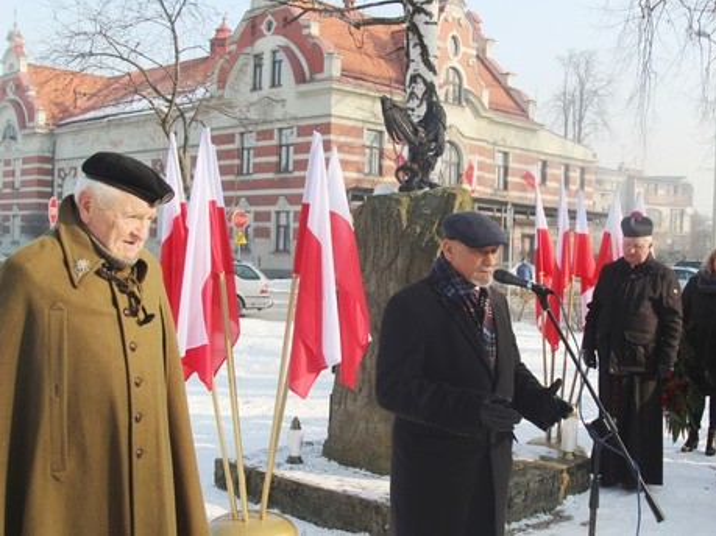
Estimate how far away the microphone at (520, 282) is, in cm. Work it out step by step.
Edges: (494, 272), (553, 295)
Real span across the view ≈ 25.3 cm
Apparent span = √((553 - 494)² + (295 - 272)²) = 63 px
Focal length ≈ 850 px
Depth = focal length × real span / apparent span = 850 × 25.3 / 63 = 341.3 cm
